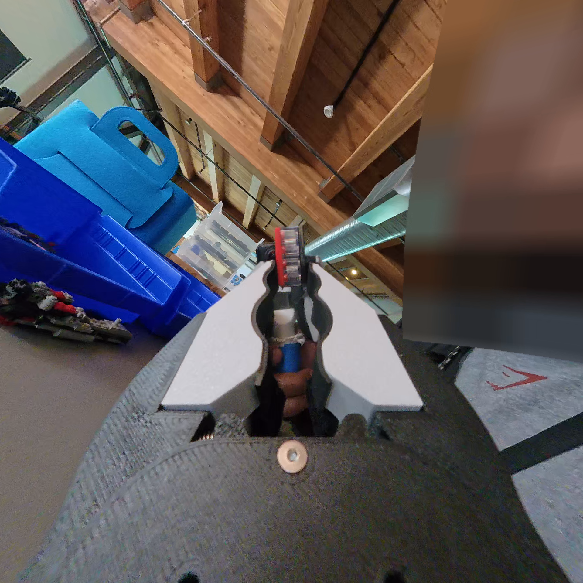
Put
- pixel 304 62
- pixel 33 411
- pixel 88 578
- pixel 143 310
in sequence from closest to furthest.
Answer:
pixel 88 578 → pixel 33 411 → pixel 143 310 → pixel 304 62

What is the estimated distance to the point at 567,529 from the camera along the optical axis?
140 mm

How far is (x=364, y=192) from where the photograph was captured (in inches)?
143.87

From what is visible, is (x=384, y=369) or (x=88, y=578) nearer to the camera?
(x=88, y=578)

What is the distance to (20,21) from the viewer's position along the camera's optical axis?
2.946 meters

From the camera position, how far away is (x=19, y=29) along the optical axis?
2.990m

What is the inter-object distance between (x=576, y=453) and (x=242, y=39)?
4.258 metres

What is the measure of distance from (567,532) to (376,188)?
2792mm

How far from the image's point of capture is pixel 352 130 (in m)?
2.975

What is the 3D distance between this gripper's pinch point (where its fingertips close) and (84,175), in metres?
0.645

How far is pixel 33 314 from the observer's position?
0.661 ft

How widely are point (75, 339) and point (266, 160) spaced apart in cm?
425.4

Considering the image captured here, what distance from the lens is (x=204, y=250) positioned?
1773 mm

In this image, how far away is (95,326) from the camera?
25.2 cm

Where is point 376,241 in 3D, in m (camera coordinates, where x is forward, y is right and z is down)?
(2.930, 1.013, -0.598)

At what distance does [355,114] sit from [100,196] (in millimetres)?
3112

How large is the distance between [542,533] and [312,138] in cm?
409.4

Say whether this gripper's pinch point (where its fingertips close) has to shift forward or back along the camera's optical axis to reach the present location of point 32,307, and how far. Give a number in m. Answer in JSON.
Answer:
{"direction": "forward", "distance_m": 0.047}

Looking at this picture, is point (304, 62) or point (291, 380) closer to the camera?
point (291, 380)

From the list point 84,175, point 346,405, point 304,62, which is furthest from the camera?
point 304,62

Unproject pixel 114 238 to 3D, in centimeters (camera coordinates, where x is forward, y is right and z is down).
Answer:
(44.4, -32.1, -9.6)

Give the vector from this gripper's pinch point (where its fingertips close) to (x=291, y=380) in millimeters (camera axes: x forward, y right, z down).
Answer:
(83, 0, 102)

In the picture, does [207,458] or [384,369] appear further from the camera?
[384,369]

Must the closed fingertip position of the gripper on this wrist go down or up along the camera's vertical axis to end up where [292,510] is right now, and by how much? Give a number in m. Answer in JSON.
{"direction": "down", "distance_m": 0.055}

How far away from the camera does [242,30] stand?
9.381 ft

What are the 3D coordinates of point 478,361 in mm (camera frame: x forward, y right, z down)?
(258, 197, 73)

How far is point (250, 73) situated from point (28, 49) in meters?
2.867
